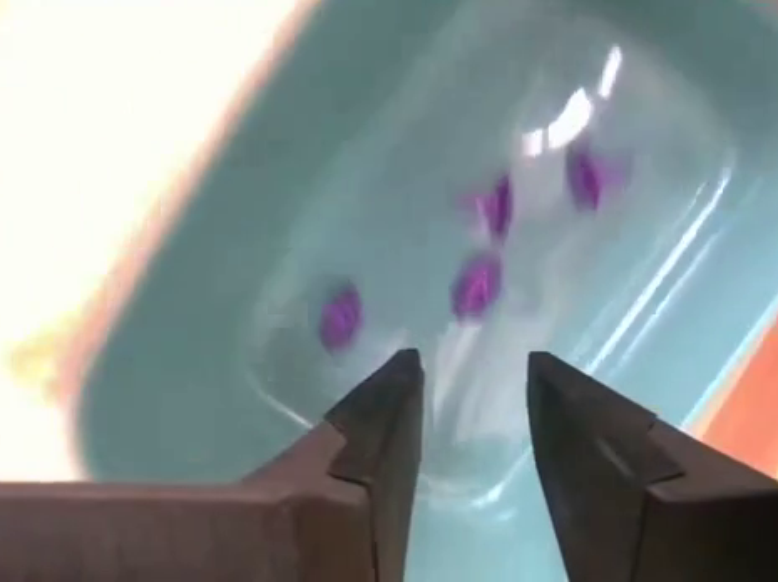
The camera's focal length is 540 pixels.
<question>With a barrier placed midway between the small purple trinket seen at (479, 283) and the tiny purple trinket seen at (598, 173), which side of it in the image, right or left, would the arm reach to grab the tiny purple trinket seen at (598, 173)?</question>
<answer>Right</answer>
<question>Which is nearer the left edge of the frame, the tiny purple trinket seen at (598, 173) or the small purple trinket seen at (479, 283)?</question>
<answer>The small purple trinket</answer>
